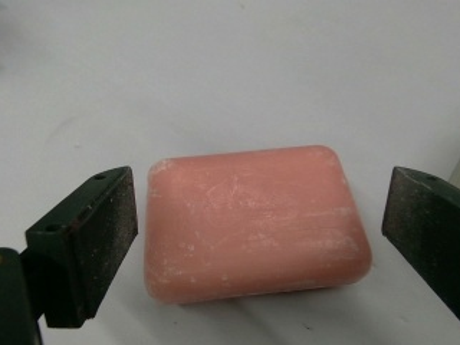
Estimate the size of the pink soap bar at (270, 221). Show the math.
Real span ≈ 7.4 cm
Edges: (146, 234), (356, 213)
Span in pixels = √((356 − 146)² + (234 − 213)²) = 211 px
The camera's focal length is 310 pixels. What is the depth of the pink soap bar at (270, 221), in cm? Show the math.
Distance = focal length × real span / span in pixels = 310 × 7.4 / 211 = 10.9 cm
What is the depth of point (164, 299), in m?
0.104
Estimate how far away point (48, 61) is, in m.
0.201
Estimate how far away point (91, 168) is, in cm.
15.5
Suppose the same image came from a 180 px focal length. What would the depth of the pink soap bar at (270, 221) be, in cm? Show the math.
Distance = focal length × real span / span in pixels = 180 × 7.4 / 211 = 6.3 cm
